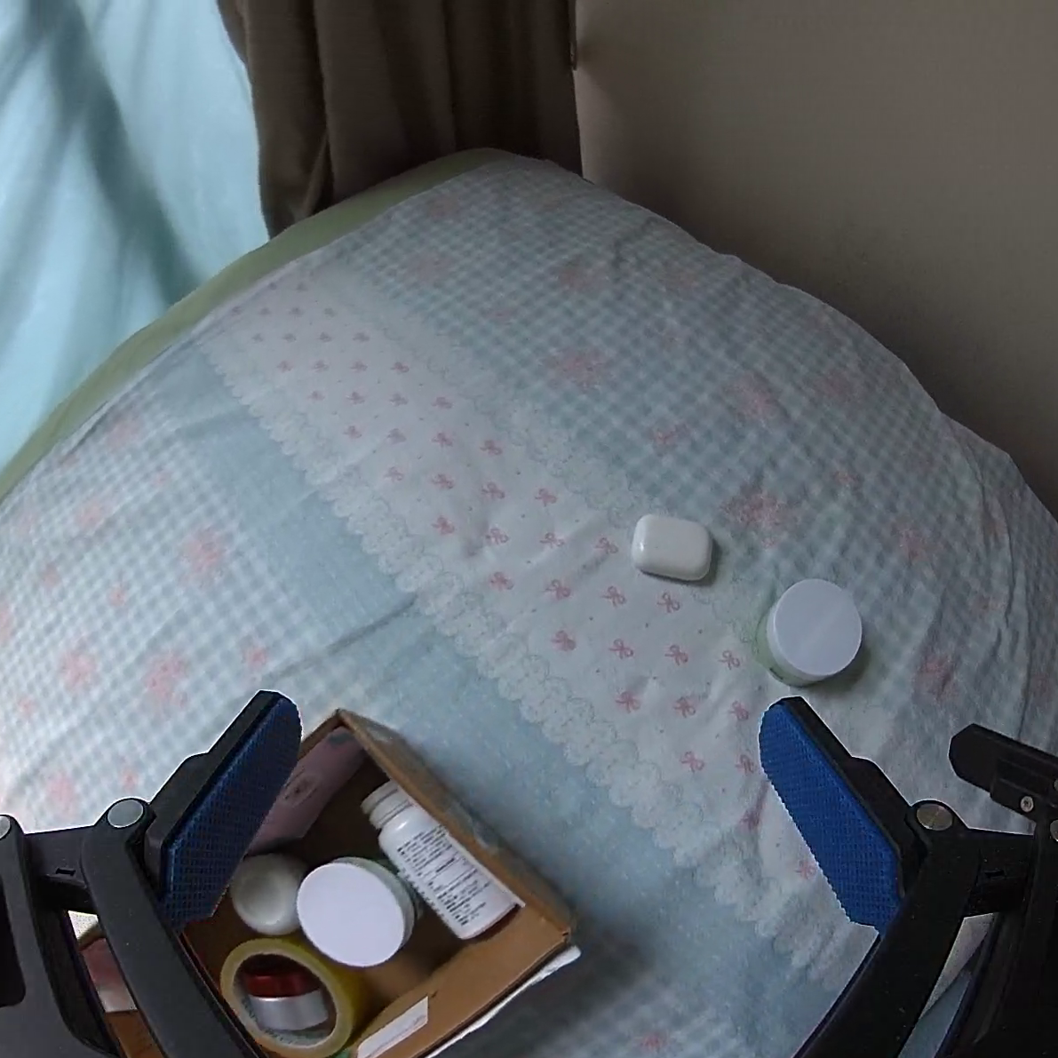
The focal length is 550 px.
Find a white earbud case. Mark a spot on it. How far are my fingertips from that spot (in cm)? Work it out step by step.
Where the fingertips would meet: at (531, 688), depth ≈ 13.1 cm
White earbud case: at (672, 547), depth ≈ 38.2 cm
Ahead = object depth - fingertip depth = 38.2 - 13.1 = 25.1 cm
Right of the fingertips ≈ 10.0 cm
Down from the fingertips ≈ -3.3 cm
Total distance = √(ahead² + right² + down²) = √(25.1² + 10.0² + (-3.3)²) = 27.2 cm
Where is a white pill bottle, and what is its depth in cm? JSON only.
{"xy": [440, 867], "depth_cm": 27.1}
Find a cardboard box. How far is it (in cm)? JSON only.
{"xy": [533, 920], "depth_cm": 24.6}
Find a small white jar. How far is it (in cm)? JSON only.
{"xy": [268, 891], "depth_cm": 26.0}
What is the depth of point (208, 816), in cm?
7.1
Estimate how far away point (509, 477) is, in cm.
42.3
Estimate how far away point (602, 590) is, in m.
0.387
